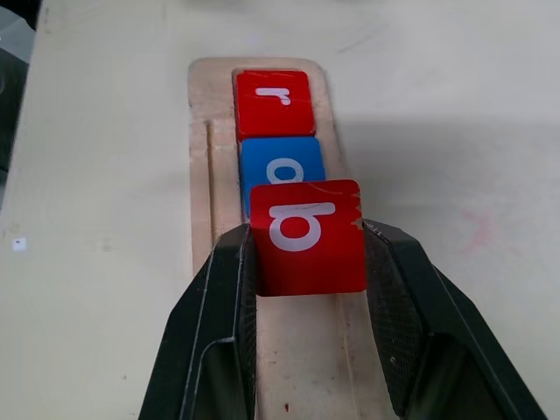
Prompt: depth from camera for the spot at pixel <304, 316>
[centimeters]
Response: 12.4 centimeters

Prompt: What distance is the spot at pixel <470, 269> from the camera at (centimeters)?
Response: 14.5 centimeters

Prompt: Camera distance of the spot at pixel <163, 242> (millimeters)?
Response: 135 millimeters

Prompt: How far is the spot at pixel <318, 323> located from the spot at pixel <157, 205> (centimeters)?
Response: 7.8 centimeters

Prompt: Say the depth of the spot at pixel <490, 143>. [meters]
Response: 0.169 meters

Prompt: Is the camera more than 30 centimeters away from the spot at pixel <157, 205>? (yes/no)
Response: No

